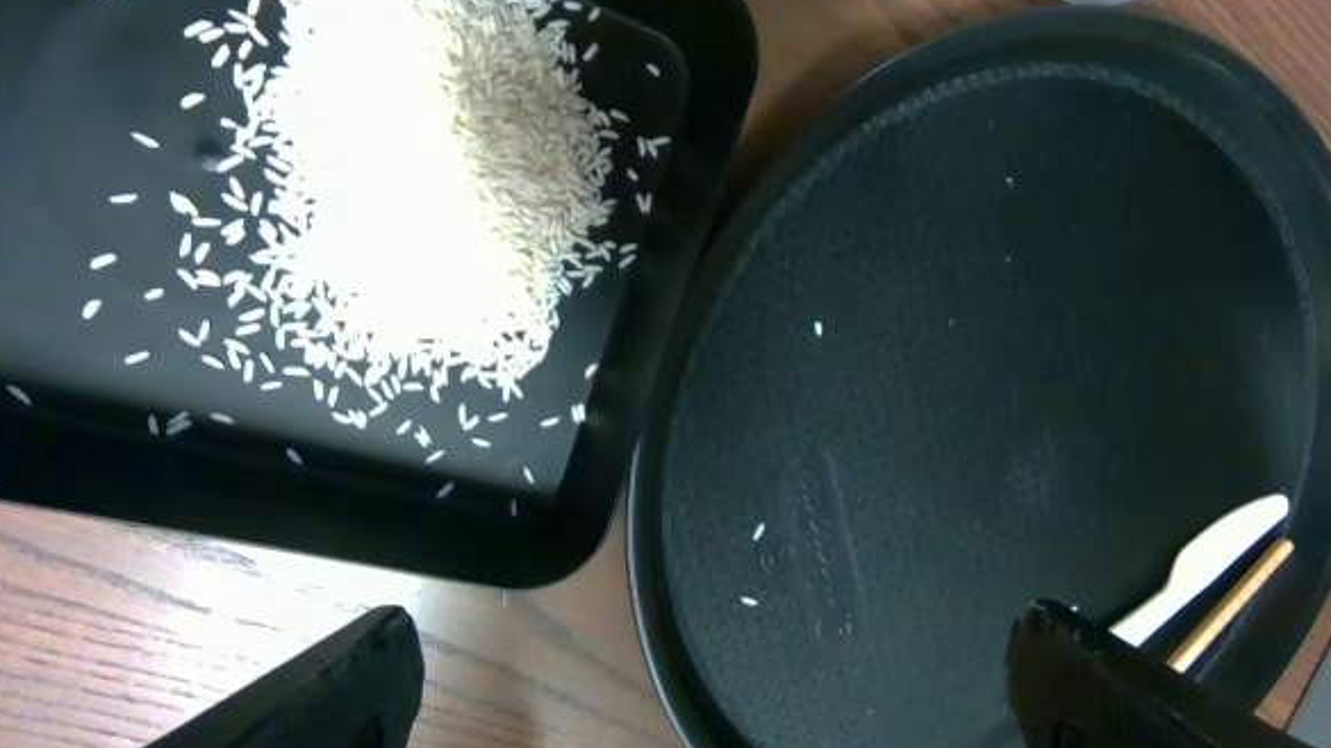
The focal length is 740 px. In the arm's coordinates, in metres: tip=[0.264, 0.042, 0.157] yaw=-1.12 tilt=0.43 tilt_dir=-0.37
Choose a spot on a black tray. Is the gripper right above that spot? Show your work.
Black tray: pixel (208, 480)
Going straight down, the gripper lands at: (561, 399)
Gap right in the picture: about -0.104 m
Gap up in the picture: about -0.018 m
Picture right, in the arm's axes = (cos(yaw), sin(yaw)) = (cos(-1.12), sin(-1.12)) = (0.436, -0.900)
Picture up, in the arm's axes = (-sin(yaw), cos(yaw)) = (0.900, 0.436)
Move = gap right * picture right + gap up * picture up = -0.104 * (0.436, -0.900) + (-0.018) * (0.900, 0.436) = (-0.062, 0.086) m
Goal = tip + move = (0.264, 0.042) + (-0.062, 0.086) = (0.202, 0.128) m
Length of the move = sqrt((-0.062)^2 + 0.086^2) = 0.106 m
Lined up (within 0.02 m)? 0.106 >= 0.02, so no
